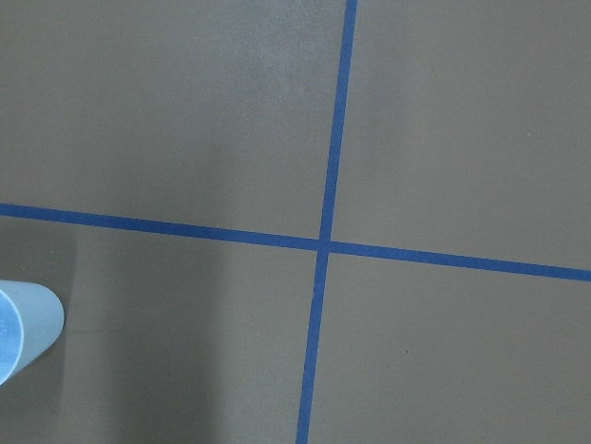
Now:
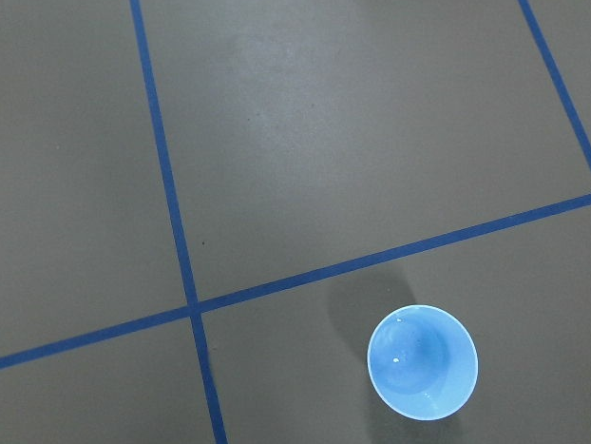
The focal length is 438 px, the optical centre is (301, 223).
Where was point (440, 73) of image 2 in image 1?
[221, 47]
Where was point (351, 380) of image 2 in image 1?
out of view
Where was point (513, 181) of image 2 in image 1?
[238, 194]
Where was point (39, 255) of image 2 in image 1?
out of view
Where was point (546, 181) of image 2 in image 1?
[272, 208]
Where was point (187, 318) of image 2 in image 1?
out of view
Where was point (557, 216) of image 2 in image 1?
[263, 247]
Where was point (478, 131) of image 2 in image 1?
[229, 127]
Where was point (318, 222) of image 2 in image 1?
[10, 154]
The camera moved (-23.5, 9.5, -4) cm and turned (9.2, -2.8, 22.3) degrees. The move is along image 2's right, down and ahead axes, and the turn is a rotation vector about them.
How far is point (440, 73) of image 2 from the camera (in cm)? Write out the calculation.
Match in image 1: (221, 47)
Lens distortion: small
With the camera's turn undone = (221, 47) rotated by (-9.2, 2.8, -22.3) degrees = (201, 160)
Parallax in x = 201 - 440 = -239 px
Pixels from centre = 201 - 301 = -100 px
Depth = (focal length * move right - pixels from centre * move ahead) / parallax = (438 * (-23.5) - (-100) * (-4)) / (-239) = (-10293 - 400) / (-239) = -10693 / (-239) = 44.7 cm
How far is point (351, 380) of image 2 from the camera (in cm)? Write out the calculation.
Match in image 1: out of view, so can't triangulate
Depth by eye ~ 38.3 cm
